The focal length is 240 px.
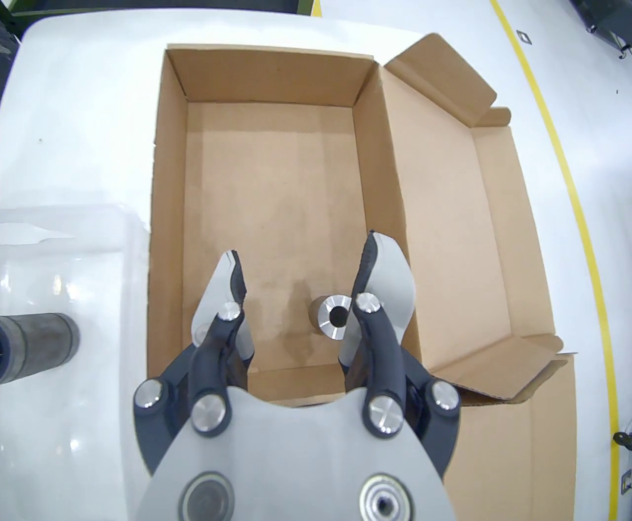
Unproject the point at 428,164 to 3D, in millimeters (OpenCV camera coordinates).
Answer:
(129, -94, 250)

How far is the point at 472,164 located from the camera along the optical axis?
32.1 cm

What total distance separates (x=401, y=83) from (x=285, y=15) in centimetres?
20.9

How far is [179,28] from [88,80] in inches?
5.22

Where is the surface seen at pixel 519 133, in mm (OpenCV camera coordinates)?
(1155, -648, 1205)

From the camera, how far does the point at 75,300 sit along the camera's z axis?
222mm

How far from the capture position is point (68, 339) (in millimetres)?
202

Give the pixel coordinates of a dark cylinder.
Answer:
(34, 345)

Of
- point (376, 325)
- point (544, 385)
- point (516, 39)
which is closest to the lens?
point (376, 325)

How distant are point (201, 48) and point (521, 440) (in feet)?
1.822

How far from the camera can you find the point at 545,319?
29.7 centimetres

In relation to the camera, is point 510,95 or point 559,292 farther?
point 510,95

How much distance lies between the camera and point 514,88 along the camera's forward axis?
4.179 ft

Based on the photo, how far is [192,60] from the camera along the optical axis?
0.222m

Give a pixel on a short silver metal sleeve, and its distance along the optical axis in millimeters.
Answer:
(332,323), 204 millimeters

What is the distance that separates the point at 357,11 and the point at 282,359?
168.3cm

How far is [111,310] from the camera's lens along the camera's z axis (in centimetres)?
22.6

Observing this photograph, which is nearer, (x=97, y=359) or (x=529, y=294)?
(x=97, y=359)

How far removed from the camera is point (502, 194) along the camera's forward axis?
0.328 m
